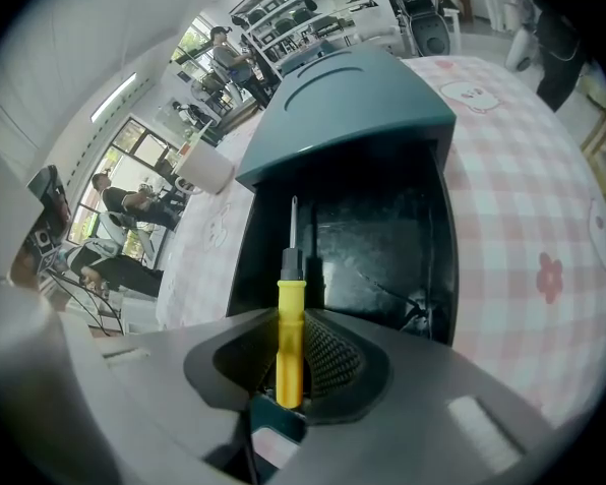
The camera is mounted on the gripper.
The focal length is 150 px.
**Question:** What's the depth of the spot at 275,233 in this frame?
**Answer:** Maybe 13.2 cm.

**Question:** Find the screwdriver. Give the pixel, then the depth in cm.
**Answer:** 289,315, 10.2 cm

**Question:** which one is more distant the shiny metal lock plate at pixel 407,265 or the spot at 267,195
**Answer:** I don't see the shiny metal lock plate anywhere in the frame.

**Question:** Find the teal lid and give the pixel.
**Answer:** 348,112

